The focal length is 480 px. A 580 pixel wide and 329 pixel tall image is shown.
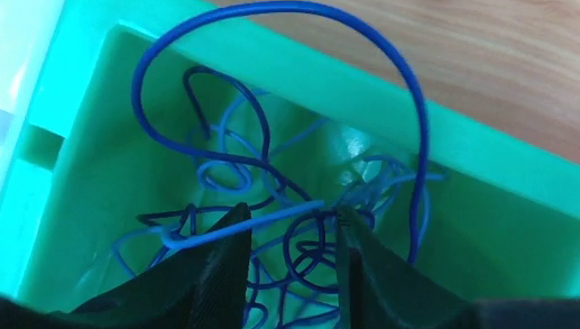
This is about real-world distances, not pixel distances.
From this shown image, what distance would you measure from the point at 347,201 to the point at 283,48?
0.284 ft

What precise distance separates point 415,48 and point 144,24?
106 mm

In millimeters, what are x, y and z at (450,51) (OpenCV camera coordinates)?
(56, -39, 164)

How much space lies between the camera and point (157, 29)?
0.085 m

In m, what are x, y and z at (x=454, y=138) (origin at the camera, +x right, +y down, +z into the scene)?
(0.032, -0.005, 0.090)

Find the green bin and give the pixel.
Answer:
(516, 172)

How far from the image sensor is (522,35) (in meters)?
0.163

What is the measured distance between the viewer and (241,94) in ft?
0.497

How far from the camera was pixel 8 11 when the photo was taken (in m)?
0.084

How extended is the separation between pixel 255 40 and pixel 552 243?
0.074 metres

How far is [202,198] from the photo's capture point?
16.6 centimetres

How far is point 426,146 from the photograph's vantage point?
0.089 m

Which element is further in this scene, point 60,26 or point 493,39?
point 493,39

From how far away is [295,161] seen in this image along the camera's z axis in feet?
0.533

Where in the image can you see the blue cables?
(292,8)

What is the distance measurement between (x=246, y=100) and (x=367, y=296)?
0.090 m

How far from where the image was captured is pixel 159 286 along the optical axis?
84 mm

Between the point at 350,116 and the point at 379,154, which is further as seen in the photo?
the point at 379,154
